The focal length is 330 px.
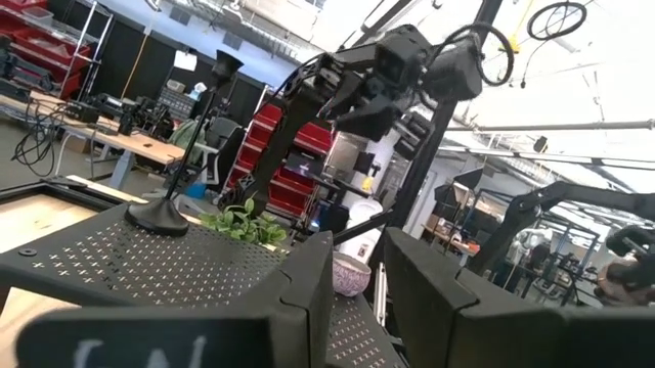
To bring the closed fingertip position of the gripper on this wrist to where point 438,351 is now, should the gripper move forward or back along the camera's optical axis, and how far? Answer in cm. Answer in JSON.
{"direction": "back", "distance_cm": 4.3}

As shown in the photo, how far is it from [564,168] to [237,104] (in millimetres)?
4471

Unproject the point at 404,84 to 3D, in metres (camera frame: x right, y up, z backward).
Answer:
(0.093, 0.129, -0.414)

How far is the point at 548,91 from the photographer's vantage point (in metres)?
3.495

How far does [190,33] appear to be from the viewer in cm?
437.5

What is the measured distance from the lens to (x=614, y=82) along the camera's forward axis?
9.781ft

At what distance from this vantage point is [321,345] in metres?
0.080

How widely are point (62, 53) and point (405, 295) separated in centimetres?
463.5

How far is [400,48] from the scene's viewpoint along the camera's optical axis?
399 millimetres

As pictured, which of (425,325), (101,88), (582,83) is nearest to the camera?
(425,325)

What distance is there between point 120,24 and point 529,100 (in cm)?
481.5

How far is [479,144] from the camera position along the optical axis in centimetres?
474.1

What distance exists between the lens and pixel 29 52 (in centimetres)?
334.4

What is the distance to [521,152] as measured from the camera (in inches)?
178.92

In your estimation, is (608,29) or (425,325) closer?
(425,325)

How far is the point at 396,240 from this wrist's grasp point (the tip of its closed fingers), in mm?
19

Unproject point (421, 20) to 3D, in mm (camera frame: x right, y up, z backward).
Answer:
(952, 1740, -3447)

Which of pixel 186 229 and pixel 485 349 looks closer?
pixel 485 349

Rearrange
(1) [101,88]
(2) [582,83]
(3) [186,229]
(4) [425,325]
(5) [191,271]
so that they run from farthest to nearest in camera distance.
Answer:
(1) [101,88] → (2) [582,83] → (3) [186,229] → (5) [191,271] → (4) [425,325]

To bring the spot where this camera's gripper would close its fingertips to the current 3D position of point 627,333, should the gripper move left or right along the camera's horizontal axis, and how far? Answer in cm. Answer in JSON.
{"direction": "right", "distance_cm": 2.2}

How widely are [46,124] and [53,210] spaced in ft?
5.022

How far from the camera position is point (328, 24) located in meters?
4.198

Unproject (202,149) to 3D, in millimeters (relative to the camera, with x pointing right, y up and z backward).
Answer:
(-1283, 373, -3314)

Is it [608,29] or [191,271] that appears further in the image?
[608,29]

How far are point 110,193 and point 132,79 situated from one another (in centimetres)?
379.2

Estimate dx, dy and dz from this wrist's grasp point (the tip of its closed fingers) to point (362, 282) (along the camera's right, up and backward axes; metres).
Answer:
(0.031, -0.102, -0.309)

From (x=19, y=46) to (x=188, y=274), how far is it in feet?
14.875
